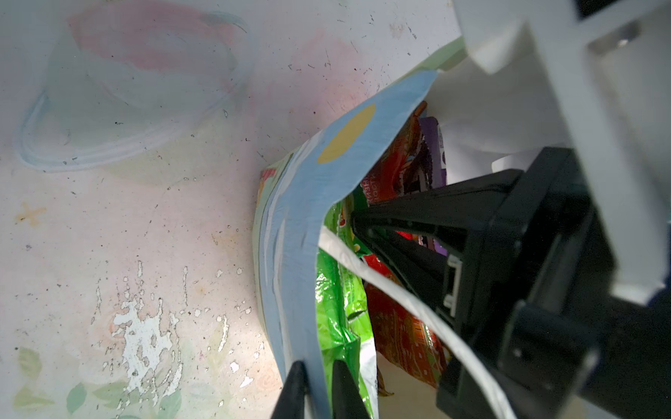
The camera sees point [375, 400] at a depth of 13.7 centimeters.
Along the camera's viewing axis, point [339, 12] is 37.8 centimeters out.
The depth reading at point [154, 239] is 27.1 centimeters.
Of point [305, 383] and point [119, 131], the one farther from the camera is point [119, 131].
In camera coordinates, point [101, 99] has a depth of 25.6 centimeters.
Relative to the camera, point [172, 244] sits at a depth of 27.7 centimeters.
